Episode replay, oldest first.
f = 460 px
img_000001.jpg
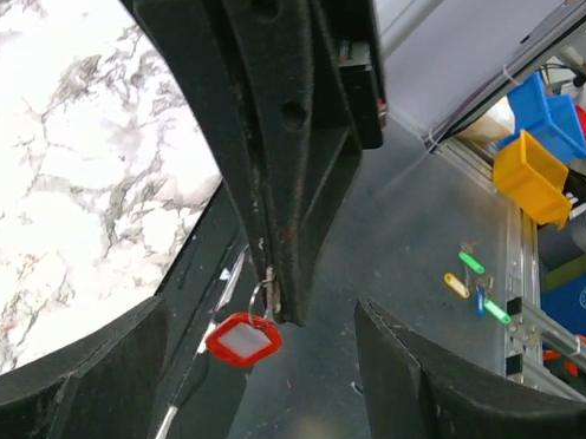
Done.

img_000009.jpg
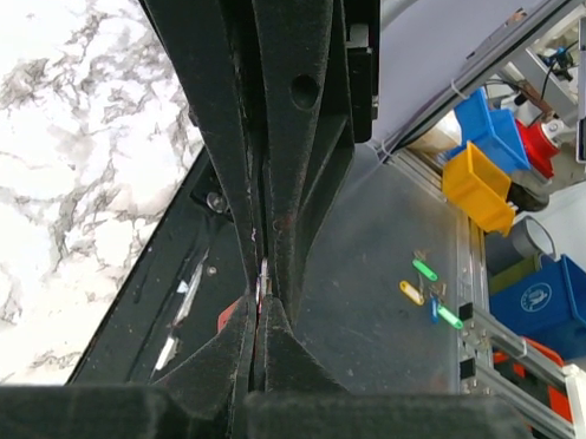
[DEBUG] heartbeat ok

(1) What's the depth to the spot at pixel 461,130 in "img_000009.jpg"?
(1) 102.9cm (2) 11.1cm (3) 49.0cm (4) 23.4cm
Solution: (1)
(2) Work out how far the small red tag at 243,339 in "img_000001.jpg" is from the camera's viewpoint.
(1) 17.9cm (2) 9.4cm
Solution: (1)
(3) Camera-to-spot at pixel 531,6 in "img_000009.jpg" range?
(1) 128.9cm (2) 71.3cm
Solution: (2)
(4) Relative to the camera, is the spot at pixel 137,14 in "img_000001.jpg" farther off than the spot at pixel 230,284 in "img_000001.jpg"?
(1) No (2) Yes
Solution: (1)
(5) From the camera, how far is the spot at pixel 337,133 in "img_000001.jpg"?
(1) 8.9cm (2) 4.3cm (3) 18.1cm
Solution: (3)
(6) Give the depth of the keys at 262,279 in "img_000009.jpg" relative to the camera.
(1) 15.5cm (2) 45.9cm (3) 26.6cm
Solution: (1)
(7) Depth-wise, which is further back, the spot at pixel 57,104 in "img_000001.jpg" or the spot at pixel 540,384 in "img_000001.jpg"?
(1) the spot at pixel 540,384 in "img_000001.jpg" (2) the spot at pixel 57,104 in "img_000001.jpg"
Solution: (1)
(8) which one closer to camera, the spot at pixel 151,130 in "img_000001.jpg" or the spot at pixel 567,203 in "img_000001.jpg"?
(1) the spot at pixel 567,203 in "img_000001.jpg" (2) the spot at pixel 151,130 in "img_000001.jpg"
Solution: (2)
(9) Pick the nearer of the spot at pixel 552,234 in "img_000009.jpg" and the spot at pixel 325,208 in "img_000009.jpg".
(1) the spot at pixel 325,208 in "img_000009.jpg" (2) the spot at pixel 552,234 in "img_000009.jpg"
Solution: (1)
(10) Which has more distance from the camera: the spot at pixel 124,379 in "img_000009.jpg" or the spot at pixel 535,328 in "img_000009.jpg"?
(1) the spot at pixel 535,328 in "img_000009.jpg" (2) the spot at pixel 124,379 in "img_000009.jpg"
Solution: (1)
